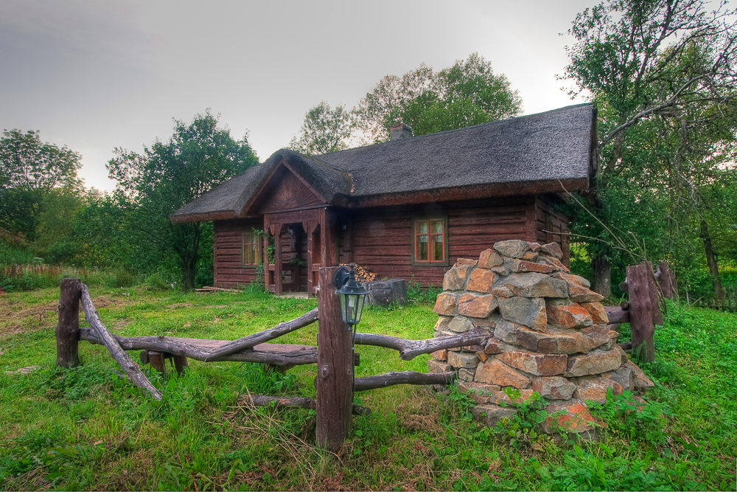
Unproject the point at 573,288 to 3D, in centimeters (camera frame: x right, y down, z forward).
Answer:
(171, 36, 322)

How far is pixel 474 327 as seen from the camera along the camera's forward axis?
329cm

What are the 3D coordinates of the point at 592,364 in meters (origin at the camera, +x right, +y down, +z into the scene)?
(1.73, 0.91, 2.97)

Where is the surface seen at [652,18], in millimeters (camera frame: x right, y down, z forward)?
(7910, -6340, 10695)

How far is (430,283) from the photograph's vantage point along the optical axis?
956 centimetres

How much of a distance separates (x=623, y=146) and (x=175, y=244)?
601 inches

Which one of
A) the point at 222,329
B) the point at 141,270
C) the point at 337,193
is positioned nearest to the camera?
the point at 222,329

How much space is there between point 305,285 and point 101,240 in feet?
27.3

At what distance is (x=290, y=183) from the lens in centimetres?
1034

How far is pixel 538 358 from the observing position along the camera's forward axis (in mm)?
2861

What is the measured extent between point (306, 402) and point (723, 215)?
50.0 ft

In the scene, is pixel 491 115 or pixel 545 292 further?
pixel 491 115

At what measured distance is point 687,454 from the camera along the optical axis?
255 cm

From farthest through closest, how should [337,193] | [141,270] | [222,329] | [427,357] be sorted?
[141,270], [337,193], [222,329], [427,357]

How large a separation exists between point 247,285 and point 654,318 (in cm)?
1136

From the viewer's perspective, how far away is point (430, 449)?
2625mm

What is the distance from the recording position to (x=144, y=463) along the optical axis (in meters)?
2.43

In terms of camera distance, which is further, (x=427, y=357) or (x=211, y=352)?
(x=427, y=357)

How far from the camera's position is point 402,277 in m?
10.0

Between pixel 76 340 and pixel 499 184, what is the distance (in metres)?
7.23

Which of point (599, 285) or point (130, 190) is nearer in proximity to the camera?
point (599, 285)

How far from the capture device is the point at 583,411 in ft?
9.11

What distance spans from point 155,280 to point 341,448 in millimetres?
12830
